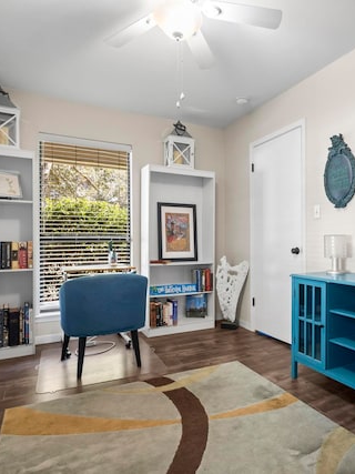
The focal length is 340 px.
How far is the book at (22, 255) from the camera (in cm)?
319.1
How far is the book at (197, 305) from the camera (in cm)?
421.9
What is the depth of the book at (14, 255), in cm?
315.8
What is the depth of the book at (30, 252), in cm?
322.7
